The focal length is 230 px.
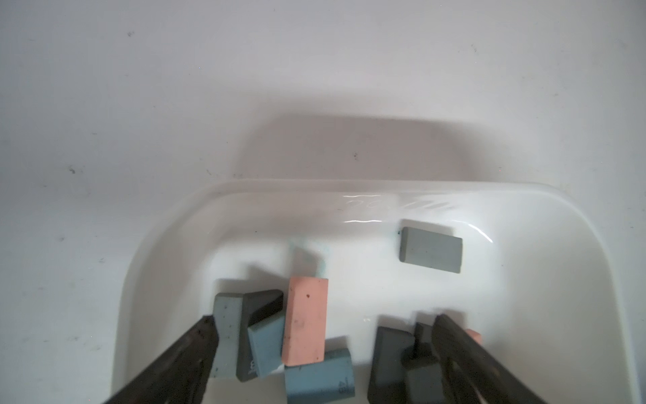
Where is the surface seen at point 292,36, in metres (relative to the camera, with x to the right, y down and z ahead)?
(-0.024, -0.123, 0.185)

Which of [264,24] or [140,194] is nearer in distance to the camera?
[140,194]

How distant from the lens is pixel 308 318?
137mm

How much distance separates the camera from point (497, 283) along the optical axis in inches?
7.02

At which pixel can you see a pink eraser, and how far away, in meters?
(305,322), 0.136 meters

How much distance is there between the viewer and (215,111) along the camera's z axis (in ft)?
0.555

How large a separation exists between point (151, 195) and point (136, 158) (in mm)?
27

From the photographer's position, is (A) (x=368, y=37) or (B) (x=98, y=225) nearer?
(B) (x=98, y=225)

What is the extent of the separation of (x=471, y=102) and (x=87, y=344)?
32.8cm

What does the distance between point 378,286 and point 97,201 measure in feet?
0.659

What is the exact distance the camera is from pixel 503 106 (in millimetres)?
203

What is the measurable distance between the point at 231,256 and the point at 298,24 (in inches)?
7.08

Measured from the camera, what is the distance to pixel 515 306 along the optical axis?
17.7 cm

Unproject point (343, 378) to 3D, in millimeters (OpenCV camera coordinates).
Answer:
(14, 110, 147)

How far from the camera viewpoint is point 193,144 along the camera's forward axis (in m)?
0.164

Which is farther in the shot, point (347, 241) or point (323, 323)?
point (347, 241)

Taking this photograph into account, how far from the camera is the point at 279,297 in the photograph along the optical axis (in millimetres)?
149

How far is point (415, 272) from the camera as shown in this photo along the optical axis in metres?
0.171
